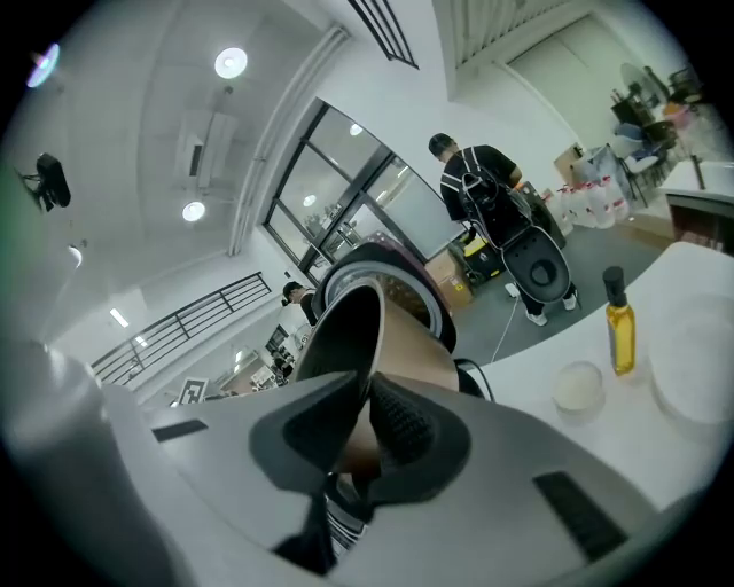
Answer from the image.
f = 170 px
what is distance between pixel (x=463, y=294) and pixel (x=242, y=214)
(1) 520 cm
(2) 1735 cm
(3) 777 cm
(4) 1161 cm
1
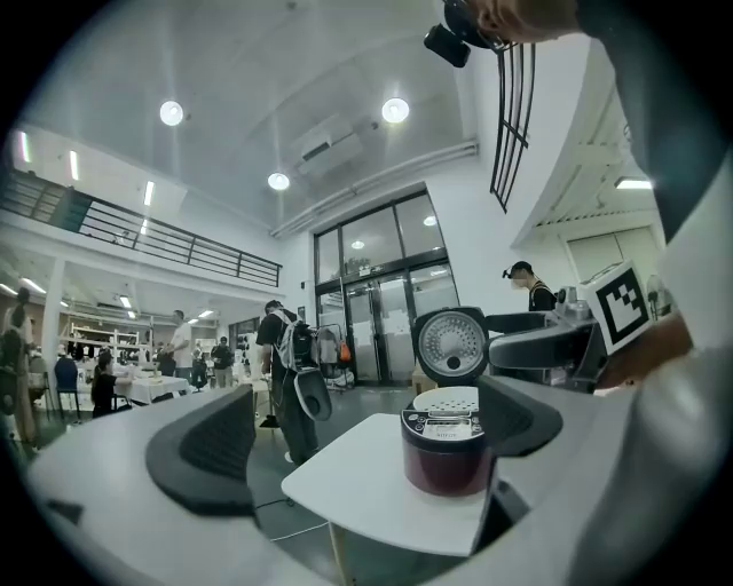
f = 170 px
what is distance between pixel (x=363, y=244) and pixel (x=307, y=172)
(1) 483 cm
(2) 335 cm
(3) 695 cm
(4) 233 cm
4
